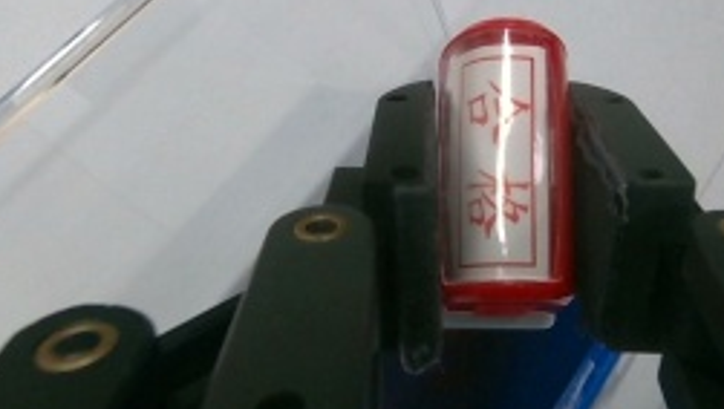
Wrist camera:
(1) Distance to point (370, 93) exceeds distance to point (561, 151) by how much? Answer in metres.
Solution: approx. 0.115 metres
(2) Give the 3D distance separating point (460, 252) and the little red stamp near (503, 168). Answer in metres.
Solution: approx. 0.015 metres
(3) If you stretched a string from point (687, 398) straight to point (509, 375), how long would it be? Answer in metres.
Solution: approx. 0.088 metres
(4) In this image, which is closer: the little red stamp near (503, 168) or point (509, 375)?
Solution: the little red stamp near (503, 168)
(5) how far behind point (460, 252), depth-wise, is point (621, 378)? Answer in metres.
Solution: approx. 0.073 metres
